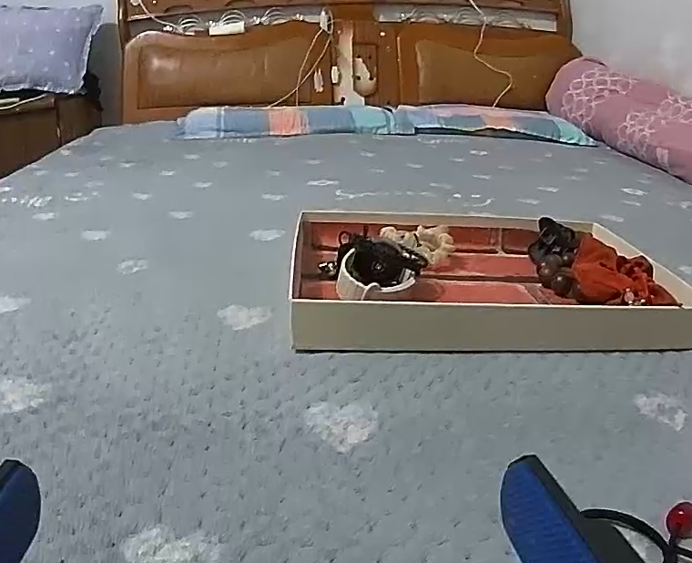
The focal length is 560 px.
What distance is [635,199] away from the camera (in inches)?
35.74

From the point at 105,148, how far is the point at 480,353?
51.40 inches

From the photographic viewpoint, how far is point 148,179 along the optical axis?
96.4cm

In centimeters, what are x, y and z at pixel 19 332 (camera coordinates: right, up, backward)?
(-23.9, -3.6, -36.5)

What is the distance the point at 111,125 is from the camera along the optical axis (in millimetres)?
1972

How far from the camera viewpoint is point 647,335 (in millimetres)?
370

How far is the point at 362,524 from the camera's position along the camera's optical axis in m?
0.223

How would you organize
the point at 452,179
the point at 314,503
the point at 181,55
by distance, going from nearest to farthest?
the point at 314,503 < the point at 452,179 < the point at 181,55

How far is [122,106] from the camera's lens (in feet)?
6.252

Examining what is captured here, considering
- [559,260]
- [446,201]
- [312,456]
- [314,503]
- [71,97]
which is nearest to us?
[314,503]

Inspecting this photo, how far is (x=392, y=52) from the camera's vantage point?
6.435 ft

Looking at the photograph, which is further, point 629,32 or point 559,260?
point 629,32

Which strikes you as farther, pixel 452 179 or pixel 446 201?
pixel 452 179

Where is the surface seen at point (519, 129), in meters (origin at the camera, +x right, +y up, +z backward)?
(0.544, 0.466, -1.649)

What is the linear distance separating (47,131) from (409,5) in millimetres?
1415

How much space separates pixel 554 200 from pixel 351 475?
0.718 m

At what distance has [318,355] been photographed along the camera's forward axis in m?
0.363

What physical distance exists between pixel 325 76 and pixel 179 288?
1.654 metres

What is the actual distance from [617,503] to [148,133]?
166.6 cm

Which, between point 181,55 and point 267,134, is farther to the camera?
point 181,55

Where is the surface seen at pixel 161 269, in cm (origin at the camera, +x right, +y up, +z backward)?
(-17.0, 1.2, -50.5)

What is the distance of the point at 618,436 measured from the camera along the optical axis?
11.07 inches
